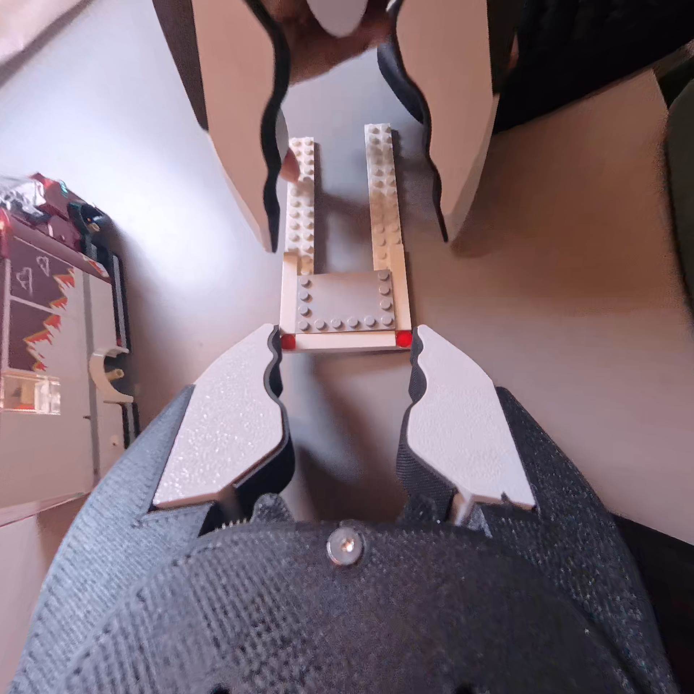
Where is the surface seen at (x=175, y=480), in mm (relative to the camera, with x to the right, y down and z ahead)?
(-38, 29, 64)

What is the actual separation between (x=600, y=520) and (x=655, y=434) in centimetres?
9.8

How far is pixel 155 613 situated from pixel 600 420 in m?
0.158

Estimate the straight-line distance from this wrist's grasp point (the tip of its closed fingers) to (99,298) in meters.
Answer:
0.138

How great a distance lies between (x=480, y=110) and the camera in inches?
4.04

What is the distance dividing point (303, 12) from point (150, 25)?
0.828 feet

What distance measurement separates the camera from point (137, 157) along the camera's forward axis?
0.212 m

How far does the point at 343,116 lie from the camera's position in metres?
0.193

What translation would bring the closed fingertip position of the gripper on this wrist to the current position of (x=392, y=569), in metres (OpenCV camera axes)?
(0.008, 0.045, -0.097)

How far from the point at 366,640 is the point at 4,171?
1.245 feet

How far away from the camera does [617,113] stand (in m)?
0.162

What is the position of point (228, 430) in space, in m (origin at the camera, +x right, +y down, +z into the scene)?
(-0.031, 0.022, 0.075)

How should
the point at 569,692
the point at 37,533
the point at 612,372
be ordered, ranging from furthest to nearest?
the point at 37,533
the point at 612,372
the point at 569,692

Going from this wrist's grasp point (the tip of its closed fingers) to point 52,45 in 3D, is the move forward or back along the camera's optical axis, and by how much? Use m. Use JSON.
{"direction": "forward", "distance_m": 0.125}

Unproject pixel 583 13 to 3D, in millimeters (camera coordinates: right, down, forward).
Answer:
(128, -180, 158)

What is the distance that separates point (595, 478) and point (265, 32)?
8.00 inches

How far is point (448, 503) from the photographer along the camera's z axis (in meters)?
0.066

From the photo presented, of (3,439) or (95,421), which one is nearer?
(3,439)

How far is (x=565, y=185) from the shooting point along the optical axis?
6.11 inches

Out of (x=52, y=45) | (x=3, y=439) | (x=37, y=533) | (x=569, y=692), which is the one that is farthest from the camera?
(x=52, y=45)

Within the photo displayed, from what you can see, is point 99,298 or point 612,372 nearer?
point 612,372

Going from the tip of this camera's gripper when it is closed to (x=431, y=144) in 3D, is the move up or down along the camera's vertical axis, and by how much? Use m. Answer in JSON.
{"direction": "up", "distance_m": 0.068}

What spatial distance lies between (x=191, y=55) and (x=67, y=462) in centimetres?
15.9

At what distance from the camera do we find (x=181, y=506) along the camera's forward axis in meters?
0.060

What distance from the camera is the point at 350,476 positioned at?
5.26 inches

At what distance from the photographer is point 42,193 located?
0.156 metres

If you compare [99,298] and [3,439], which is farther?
[99,298]
